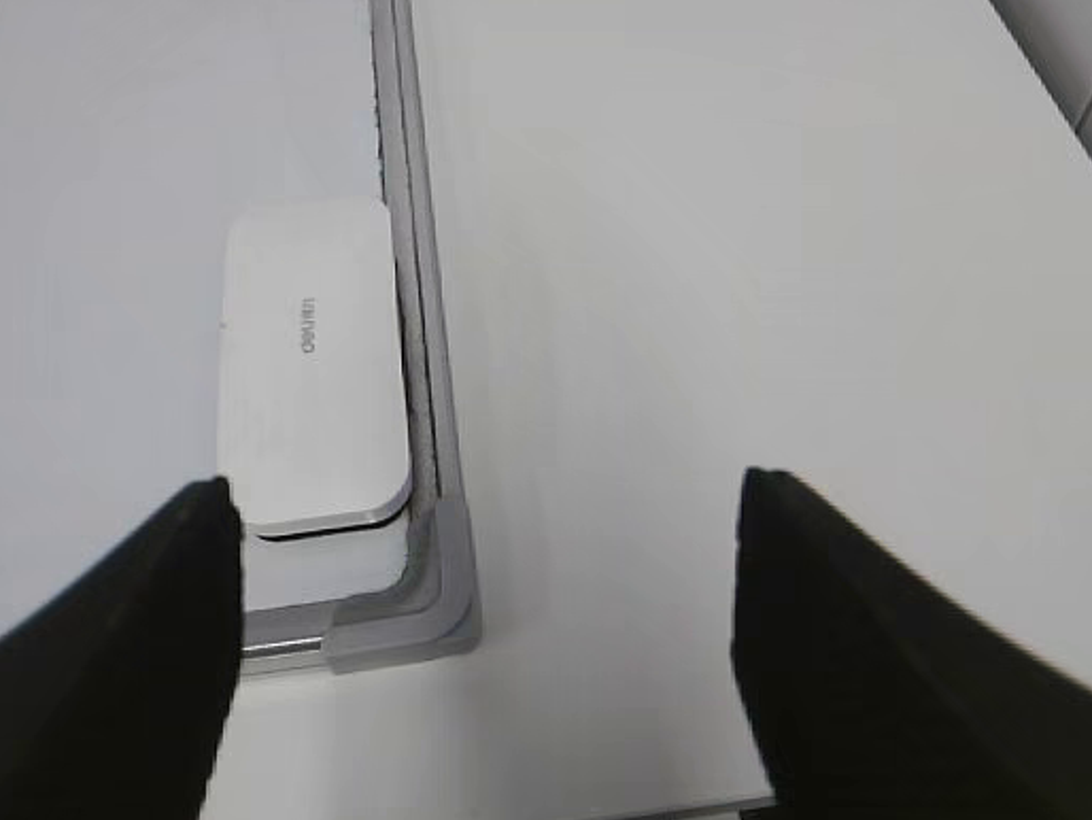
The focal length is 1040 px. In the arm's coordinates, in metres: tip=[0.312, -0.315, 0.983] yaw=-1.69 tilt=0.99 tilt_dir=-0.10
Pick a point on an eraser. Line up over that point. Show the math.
Eraser: at (313, 368)
Spot straight below the gripper: (499, 807)
Gap right in the picture ≈ -0.062 m
Gap up in the picture ≈ 0.143 m
Picture right, in the arm's axes = (cos(yaw), sin(yaw)) = (cos(-1.69), sin(-1.69)) = (-0.119, -0.993)
Picture up, in the arm's axes = (-sin(yaw), cos(yaw)) = (0.993, -0.119)
Move = gap right × picture right + gap up × picture up = -0.062 × (-0.119, -0.993) + 0.143 × (0.993, -0.119) = (0.149, 0.045) m
New position = tip + move = (0.312, -0.315) + (0.149, 0.045) = (0.461, -0.270) m
Length of the move = √(0.149² + 0.045²) = 0.156 m
Lined up to begin with (within 0.02 m)? 0.156 ≥ 0.02, so no
